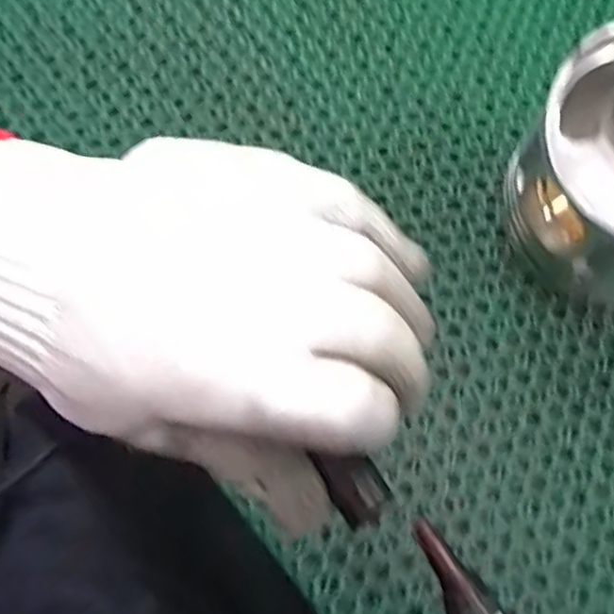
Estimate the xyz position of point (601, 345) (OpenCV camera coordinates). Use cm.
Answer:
(16.0, 2.0, 34.0)

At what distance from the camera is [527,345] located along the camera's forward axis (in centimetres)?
34.4

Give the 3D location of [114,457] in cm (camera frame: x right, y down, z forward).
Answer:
(-12.8, 10.1, 49.3)

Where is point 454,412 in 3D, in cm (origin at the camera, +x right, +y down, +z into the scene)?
(7.8, 5.2, 33.7)

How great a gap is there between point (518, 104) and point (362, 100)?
97 millimetres

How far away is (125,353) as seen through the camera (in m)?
0.17

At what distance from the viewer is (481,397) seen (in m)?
0.34

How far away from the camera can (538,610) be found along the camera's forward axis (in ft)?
1.02

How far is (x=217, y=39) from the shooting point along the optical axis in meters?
0.40

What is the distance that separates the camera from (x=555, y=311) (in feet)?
1.14

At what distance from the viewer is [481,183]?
1.210 ft

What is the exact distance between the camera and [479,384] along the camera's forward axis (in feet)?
1.12

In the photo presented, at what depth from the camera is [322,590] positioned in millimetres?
320

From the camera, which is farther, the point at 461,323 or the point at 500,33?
the point at 500,33

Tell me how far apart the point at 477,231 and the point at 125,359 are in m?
0.25

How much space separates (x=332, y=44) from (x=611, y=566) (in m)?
0.33

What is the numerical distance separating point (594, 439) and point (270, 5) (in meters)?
0.32

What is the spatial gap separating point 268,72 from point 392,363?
0.27 m
